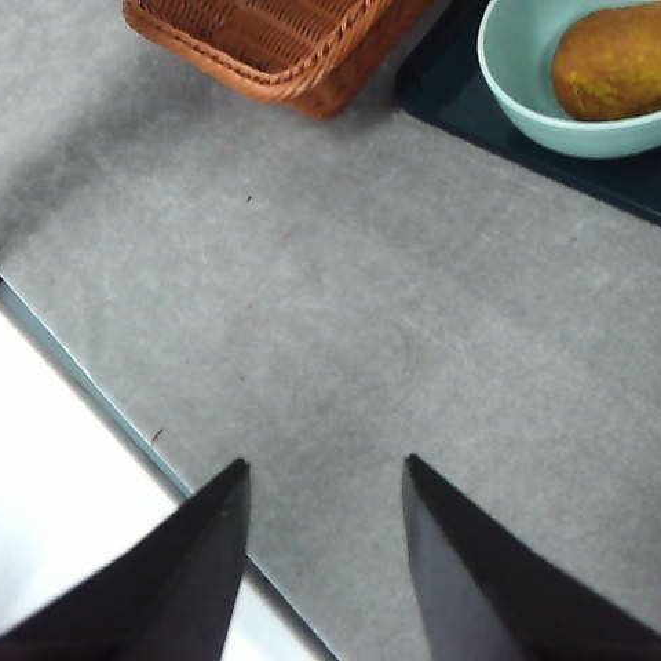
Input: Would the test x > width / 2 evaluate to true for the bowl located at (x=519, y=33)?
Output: Yes
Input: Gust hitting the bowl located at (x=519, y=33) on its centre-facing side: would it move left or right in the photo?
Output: Right
